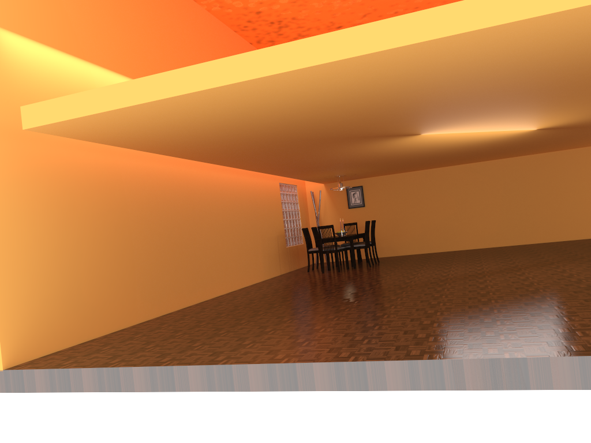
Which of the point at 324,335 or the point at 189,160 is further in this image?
the point at 189,160

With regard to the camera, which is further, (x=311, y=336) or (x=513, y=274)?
(x=513, y=274)

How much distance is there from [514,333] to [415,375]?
31.1 inches

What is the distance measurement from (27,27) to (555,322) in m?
4.70

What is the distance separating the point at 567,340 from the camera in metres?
2.86

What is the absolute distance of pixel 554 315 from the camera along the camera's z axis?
11.5 feet

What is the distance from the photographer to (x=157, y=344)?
4.09m

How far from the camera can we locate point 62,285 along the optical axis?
4389 millimetres

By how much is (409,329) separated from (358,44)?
6.36ft

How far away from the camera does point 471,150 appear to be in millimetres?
8081

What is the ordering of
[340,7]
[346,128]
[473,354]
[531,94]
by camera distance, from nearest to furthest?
[473,354]
[531,94]
[346,128]
[340,7]

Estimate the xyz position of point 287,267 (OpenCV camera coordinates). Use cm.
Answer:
(-16, 88, 966)

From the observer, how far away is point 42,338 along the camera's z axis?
414cm

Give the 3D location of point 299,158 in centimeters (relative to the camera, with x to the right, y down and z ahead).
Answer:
(6, -83, 673)

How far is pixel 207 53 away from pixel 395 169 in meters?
4.12

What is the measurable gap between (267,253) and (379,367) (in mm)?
6042

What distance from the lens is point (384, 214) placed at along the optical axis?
1081 cm

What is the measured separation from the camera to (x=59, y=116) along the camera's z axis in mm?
3551

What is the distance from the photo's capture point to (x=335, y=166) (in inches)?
320

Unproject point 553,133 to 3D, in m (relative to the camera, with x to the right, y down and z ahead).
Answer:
(3.59, -1.22, 7.12)

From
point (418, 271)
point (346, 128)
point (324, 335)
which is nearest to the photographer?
point (324, 335)

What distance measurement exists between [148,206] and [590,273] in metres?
4.75

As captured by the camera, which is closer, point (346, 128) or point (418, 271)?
point (346, 128)
